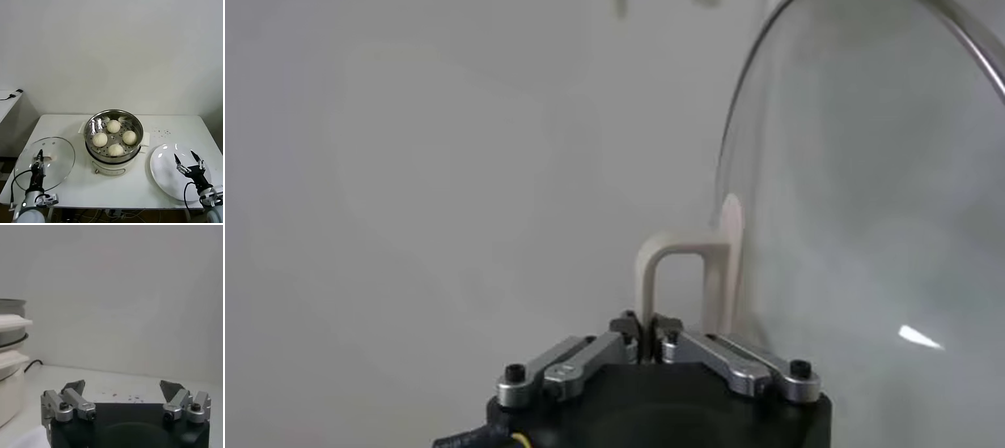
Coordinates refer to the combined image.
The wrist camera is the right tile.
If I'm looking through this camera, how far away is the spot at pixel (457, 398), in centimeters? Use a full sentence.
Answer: Seen from the camera, the spot at pixel (457, 398) lies at a depth of 76cm.
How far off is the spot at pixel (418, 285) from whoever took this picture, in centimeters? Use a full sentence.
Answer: The distance between the lens and the spot at pixel (418, 285) is 69cm.
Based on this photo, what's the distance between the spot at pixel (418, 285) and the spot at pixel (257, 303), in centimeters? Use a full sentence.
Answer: The vector from the spot at pixel (418, 285) to the spot at pixel (257, 303) has a length of 28cm.
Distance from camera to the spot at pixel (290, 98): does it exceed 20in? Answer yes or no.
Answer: yes
